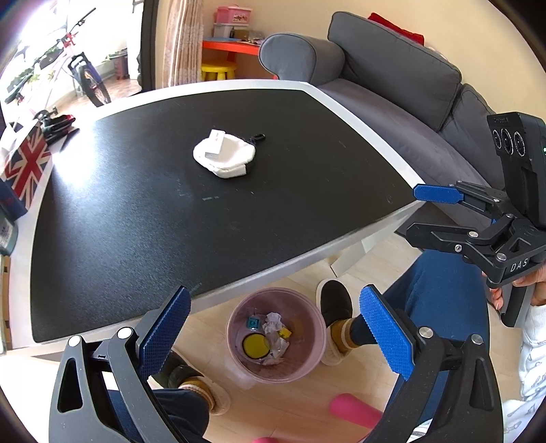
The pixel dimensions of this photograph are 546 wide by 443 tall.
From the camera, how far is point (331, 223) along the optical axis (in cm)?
24.8

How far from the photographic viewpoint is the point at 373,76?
31.24 inches

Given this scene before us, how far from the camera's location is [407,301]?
271 millimetres

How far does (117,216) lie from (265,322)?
0.498 metres

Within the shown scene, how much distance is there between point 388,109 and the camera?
2.303 ft

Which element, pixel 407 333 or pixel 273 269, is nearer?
pixel 407 333

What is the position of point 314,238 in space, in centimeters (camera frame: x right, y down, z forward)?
(4.3, 0.7, 23.1)

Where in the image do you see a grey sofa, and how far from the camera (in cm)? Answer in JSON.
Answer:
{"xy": [392, 85], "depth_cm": 77.2}

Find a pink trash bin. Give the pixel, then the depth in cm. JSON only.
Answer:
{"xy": [309, 354], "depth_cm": 41.5}

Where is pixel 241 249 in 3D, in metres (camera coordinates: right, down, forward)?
(-0.033, 0.018, 0.206)

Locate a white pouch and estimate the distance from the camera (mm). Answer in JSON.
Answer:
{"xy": [235, 160], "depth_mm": 249}

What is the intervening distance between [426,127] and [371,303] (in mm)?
1182

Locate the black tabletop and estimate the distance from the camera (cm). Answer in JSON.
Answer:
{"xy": [136, 221], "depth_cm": 19.5}

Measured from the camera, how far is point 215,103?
1.219 ft

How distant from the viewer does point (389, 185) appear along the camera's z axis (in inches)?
12.89

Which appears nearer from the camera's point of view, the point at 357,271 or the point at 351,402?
the point at 351,402

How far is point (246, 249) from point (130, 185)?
17.5 centimetres

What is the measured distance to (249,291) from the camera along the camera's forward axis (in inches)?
8.12

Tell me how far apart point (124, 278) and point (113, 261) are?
0.081 feet

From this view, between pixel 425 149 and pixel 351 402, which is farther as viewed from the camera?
pixel 425 149

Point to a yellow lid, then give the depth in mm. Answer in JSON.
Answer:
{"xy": [254, 344], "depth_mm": 527}

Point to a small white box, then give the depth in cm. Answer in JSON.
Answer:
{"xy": [214, 142], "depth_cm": 25.1}

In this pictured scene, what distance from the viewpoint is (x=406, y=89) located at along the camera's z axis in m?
0.747
